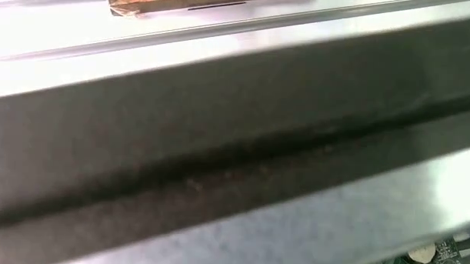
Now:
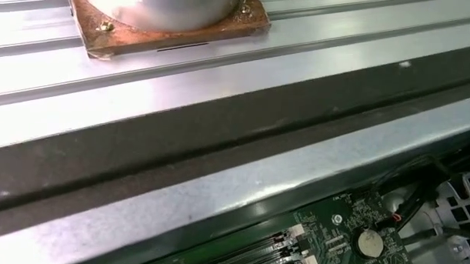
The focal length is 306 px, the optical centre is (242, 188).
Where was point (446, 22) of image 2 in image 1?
out of view
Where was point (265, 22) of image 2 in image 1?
out of view
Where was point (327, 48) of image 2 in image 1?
[385, 12]
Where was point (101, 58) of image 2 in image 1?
[126, 15]
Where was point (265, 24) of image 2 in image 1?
out of view
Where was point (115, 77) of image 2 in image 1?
[139, 38]
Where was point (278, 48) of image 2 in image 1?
[326, 11]
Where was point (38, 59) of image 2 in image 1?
[56, 14]
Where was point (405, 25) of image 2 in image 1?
out of view
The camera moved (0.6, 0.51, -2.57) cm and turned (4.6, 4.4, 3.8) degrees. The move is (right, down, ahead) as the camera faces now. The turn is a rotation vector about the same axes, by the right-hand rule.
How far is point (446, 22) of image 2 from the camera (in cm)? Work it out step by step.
Same point in image 1: out of view, so can't triangulate
Depth by eye ≈ 33.6 cm
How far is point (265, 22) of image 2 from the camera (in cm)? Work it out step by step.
Same point in image 1: out of view, so can't triangulate
Depth by eye ≈ 27.2 cm
